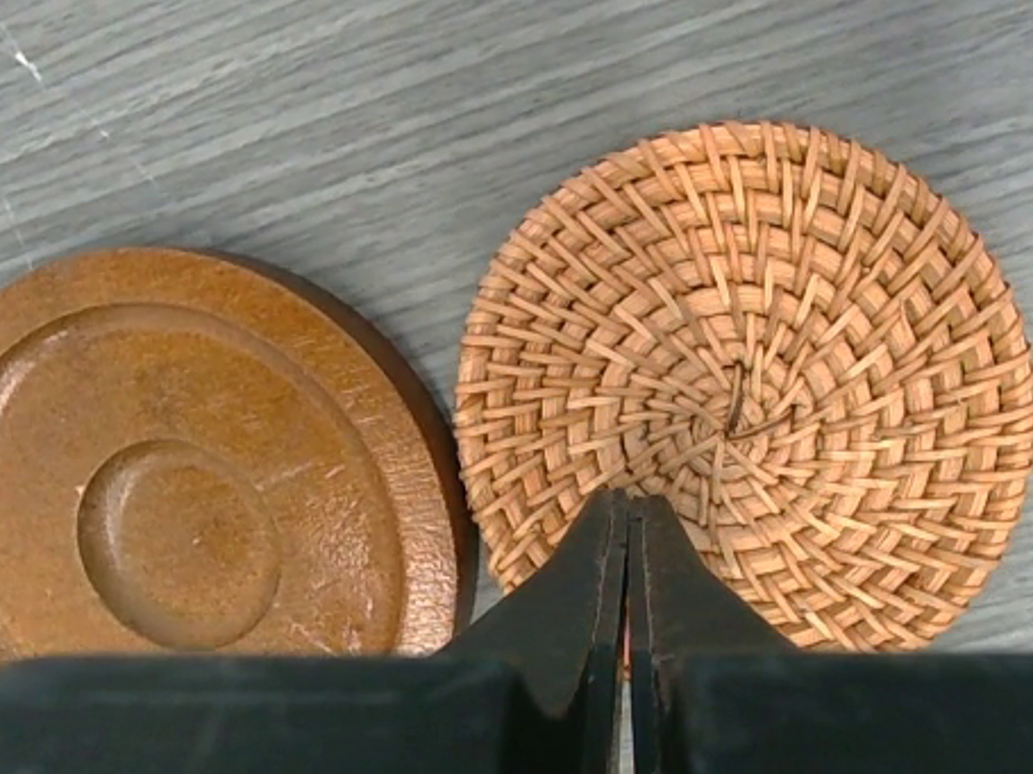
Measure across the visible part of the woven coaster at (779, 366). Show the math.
True size ≈ 9.1 cm
Opposite edges: (469, 320), (1032, 432)
Size in the image = √((1032 - 469)² + (432 - 320)²) = 574 px
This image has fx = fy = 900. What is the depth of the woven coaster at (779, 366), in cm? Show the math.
Depth = focal length · true size / size in the image = 900 · 9.1 / 574 = 14.3 cm
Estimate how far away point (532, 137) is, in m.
0.149
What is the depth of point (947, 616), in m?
0.143
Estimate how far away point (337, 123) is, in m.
0.153
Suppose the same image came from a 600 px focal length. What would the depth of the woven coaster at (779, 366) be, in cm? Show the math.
Depth = focal length · true size / size in the image = 600 · 9.1 / 574 = 9.5 cm
